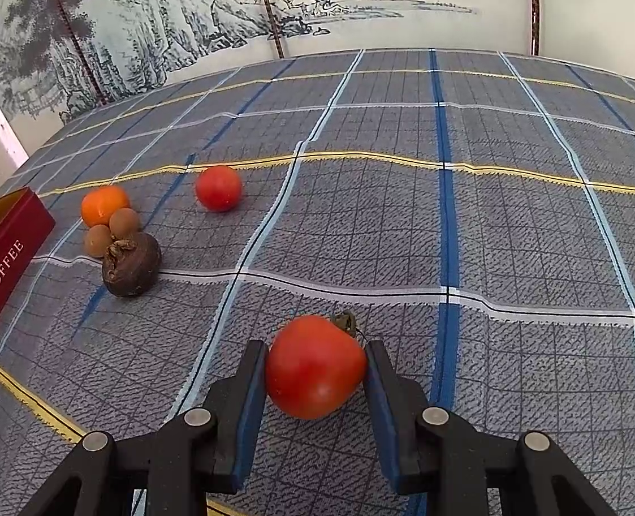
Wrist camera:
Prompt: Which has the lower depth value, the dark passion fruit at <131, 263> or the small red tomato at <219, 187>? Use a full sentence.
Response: Comparing how far the dark passion fruit at <131, 263> and the small red tomato at <219, 187> are from the camera, the nearer is the dark passion fruit.

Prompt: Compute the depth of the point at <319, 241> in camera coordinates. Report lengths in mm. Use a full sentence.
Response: The estimated depth of the point at <319, 241> from the camera is 189 mm.

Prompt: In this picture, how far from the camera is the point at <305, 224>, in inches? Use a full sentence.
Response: The point at <305, 224> lies at roughly 7.9 in from the camera.

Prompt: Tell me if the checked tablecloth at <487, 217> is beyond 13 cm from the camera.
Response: yes

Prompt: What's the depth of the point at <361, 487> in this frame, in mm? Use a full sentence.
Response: The point at <361, 487> appears at a camera distance of 101 mm.

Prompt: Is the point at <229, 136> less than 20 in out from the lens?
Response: yes

